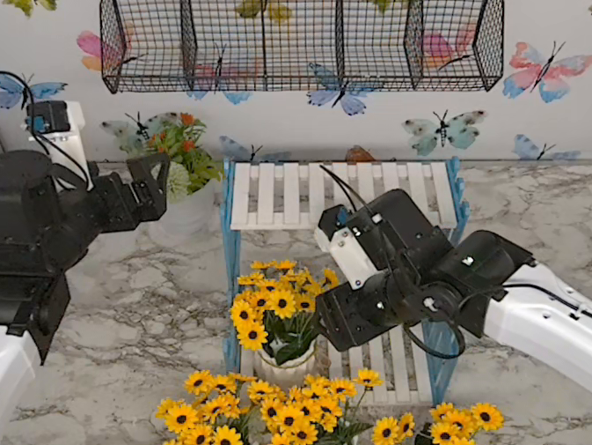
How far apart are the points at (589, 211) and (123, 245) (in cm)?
81.8
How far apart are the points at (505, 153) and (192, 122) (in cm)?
60.5
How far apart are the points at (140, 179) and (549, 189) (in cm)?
81.5
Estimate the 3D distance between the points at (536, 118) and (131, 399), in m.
0.832
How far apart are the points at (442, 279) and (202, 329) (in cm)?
53.1
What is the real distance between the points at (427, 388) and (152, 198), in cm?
49.3
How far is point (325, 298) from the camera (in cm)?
71.7
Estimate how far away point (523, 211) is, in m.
1.168
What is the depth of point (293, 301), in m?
0.822
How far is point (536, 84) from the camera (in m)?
1.143
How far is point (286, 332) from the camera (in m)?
0.906
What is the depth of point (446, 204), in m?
0.809
